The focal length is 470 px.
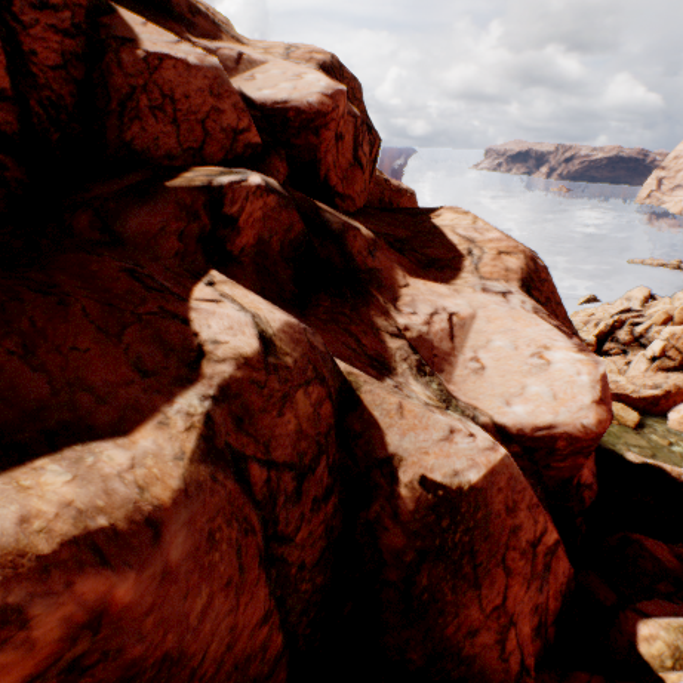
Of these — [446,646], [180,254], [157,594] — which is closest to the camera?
[157,594]

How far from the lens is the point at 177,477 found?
21.8 feet

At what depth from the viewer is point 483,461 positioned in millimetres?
11335

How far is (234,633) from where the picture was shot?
7396 millimetres

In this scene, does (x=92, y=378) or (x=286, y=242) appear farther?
(x=286, y=242)

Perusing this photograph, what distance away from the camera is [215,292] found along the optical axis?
36.2ft

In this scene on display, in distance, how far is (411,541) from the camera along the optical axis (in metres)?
10.5

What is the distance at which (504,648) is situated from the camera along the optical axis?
1126cm

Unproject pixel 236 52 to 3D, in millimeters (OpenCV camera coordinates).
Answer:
(-4842, -13288, 21300)

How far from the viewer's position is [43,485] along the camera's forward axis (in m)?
5.51

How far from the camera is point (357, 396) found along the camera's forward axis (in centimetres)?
1168

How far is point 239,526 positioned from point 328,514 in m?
2.89

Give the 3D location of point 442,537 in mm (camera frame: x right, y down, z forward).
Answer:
(2180, 4229, 10463)

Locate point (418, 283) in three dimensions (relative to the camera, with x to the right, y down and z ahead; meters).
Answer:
(2.98, -2.28, 18.39)

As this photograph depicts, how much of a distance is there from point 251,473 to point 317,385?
2.75 meters

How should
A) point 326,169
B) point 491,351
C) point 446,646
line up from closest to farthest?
point 446,646, point 491,351, point 326,169

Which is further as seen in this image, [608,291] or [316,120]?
[608,291]

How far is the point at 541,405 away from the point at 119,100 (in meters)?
16.4

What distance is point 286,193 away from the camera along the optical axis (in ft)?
50.5

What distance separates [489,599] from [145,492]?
8.64 meters

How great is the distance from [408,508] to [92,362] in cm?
706

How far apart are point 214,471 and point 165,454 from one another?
2.71 ft

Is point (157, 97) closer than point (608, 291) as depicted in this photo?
Yes
